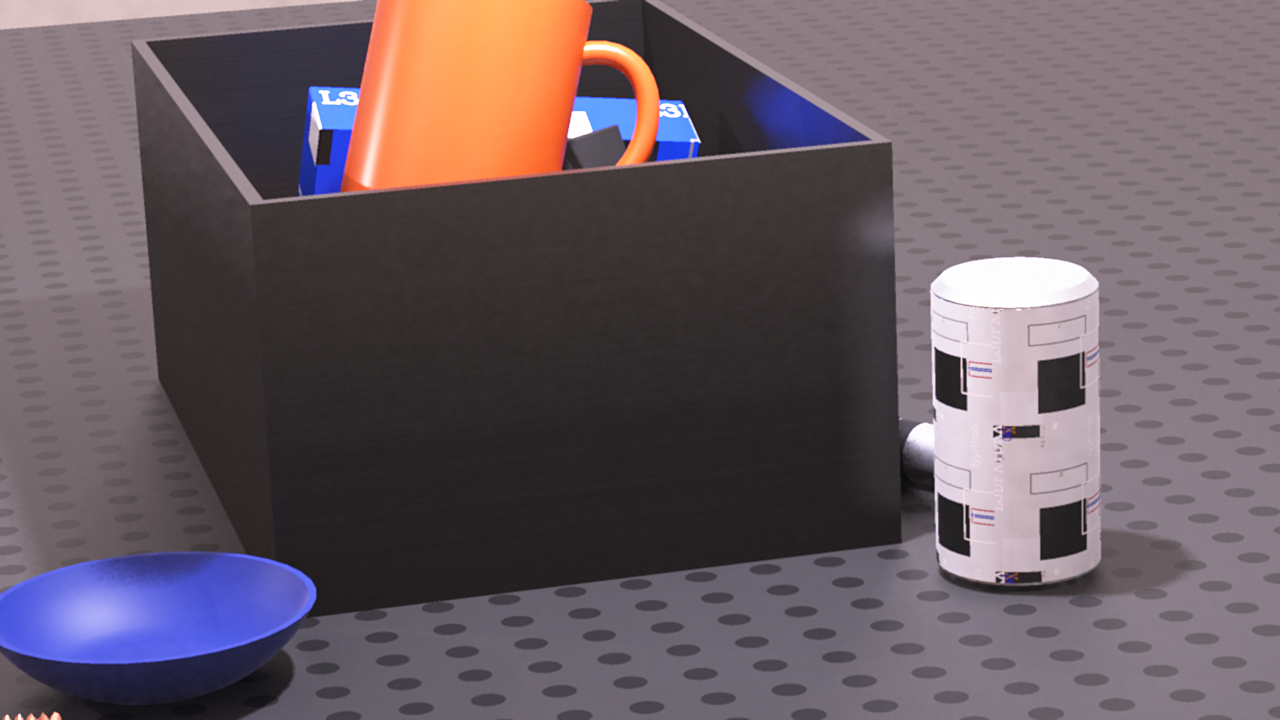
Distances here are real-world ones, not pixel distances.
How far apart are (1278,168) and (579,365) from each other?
808mm

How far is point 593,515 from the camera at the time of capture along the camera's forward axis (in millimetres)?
1455

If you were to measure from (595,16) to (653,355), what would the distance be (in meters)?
0.387

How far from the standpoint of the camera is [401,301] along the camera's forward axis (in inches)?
55.60

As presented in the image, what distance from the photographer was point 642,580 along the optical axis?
1462 millimetres

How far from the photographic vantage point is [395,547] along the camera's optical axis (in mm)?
1437

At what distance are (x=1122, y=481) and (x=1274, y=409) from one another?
12.9 cm

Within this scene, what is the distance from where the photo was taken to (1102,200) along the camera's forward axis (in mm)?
2070

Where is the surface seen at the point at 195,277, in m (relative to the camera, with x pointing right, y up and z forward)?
(-0.196, 0.036, 1.588)

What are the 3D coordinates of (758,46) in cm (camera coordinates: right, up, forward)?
(8.5, 22.4, 257.3)

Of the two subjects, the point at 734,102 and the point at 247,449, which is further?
the point at 734,102

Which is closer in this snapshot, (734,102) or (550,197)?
(550,197)

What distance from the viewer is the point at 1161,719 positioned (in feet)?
4.237

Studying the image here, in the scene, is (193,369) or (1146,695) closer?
(1146,695)

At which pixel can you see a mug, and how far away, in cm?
[480,91], 146.4 cm

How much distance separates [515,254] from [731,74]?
0.860 feet

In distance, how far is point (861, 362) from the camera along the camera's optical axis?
1.468 meters

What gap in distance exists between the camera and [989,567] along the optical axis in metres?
1.426
